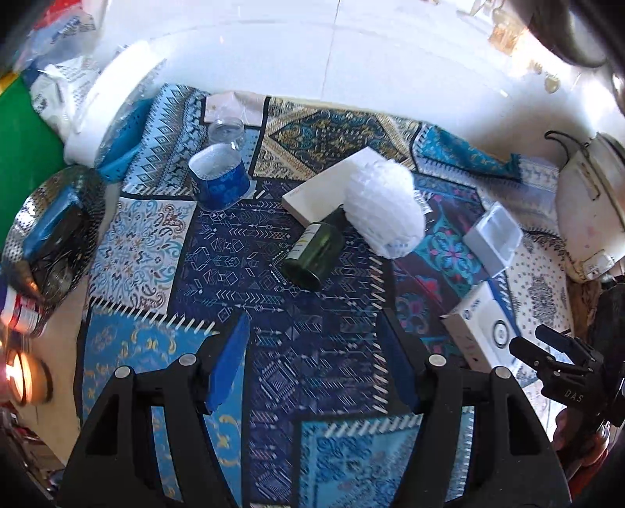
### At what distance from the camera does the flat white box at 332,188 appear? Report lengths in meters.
Depth: 0.260 meters.

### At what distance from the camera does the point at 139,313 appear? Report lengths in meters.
Depth: 0.183 meters.

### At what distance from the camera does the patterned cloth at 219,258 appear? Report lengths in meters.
Depth: 0.223 meters.

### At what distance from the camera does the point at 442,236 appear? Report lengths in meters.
Depth: 0.273 meters.

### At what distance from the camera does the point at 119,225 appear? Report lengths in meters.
Depth: 0.222 meters.

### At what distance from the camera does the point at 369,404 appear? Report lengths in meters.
Depth: 0.176 meters.

